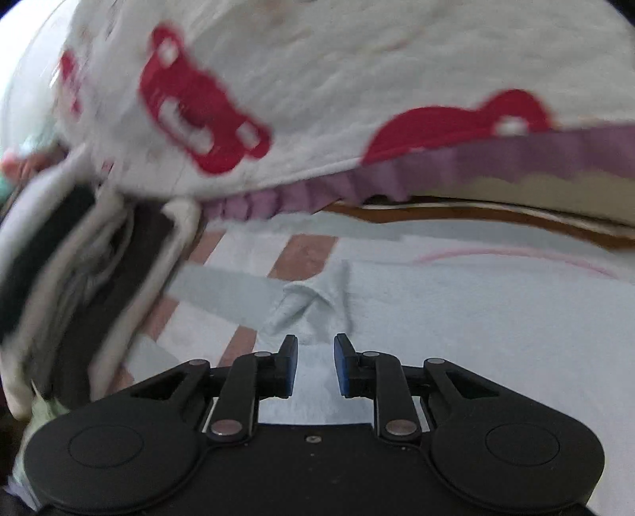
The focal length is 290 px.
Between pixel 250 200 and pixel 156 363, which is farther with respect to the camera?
pixel 250 200

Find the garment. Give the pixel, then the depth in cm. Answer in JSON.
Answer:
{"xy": [457, 318], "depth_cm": 20.6}

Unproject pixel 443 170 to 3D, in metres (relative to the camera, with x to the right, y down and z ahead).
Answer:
(0.118, -0.095, 0.237)

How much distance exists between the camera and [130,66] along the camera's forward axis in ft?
0.86

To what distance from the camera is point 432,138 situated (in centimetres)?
21.7

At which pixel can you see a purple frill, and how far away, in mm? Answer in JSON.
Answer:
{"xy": [322, 191], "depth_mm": 331}

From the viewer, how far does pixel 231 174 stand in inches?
15.09

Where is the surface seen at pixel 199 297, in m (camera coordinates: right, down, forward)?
(-0.147, 0.028, 0.369)

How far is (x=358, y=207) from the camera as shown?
0.33 meters

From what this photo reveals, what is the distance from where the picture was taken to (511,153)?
0.19 meters

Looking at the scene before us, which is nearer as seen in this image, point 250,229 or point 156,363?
point 156,363

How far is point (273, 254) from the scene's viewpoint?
1.149 feet

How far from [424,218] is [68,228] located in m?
0.44

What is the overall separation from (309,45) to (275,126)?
109 mm

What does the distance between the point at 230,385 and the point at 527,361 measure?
0.638 feet

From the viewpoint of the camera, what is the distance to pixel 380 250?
0.911ft

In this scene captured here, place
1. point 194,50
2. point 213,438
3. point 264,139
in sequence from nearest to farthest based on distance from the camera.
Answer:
point 213,438, point 194,50, point 264,139

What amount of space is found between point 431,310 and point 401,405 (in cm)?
17.1

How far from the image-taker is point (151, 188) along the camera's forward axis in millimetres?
489
